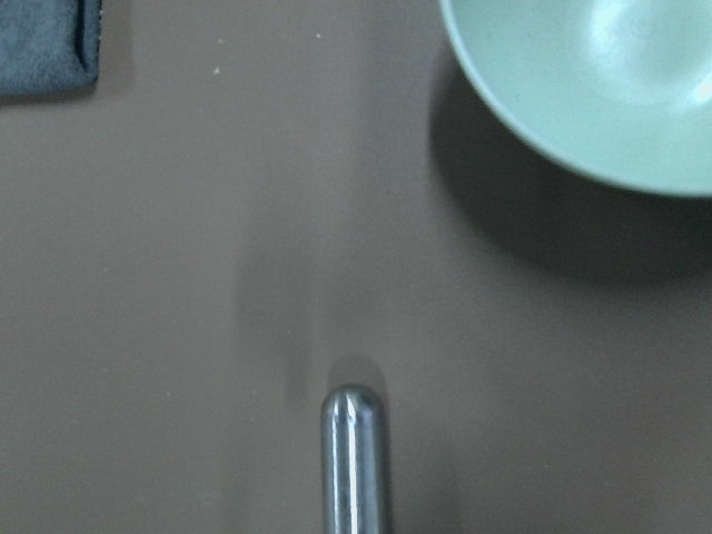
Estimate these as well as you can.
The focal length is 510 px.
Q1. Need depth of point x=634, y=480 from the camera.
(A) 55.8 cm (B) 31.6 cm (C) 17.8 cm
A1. C

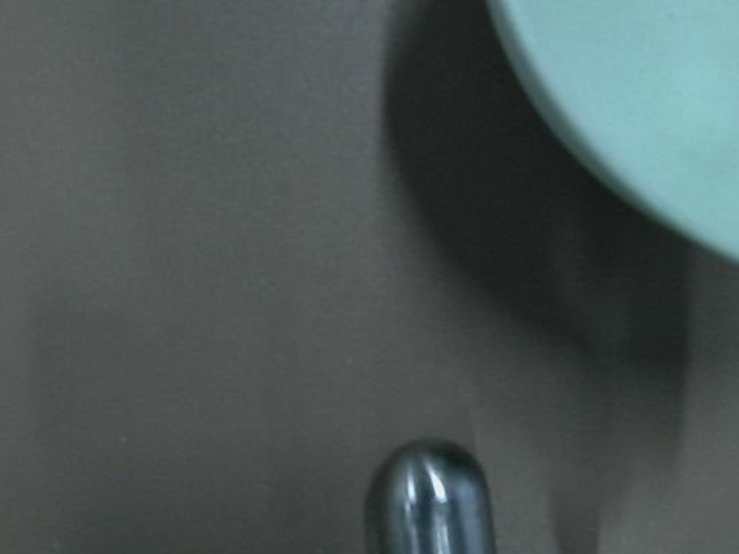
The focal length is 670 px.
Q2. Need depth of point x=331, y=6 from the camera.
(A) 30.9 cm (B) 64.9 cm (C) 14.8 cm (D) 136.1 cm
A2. C

